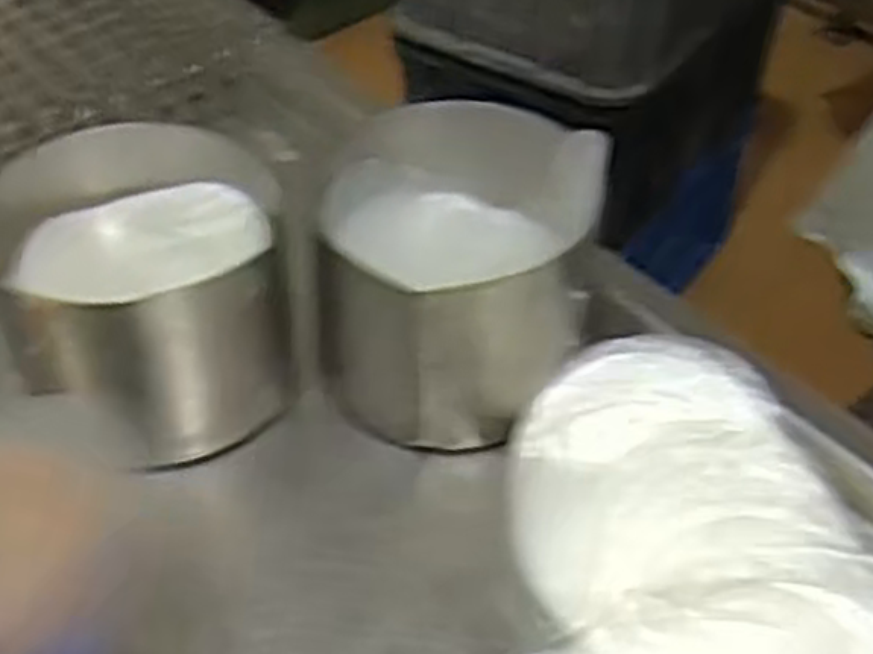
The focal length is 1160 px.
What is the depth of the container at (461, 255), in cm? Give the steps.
Edges: (461, 102), (461, 453)
True span ≈ 17.7 cm
Apparent span = 453 − 102 = 351 px
Distance = focal length × true span / apparent span = 1160 × 17.7 / 351 = 58.5 cm
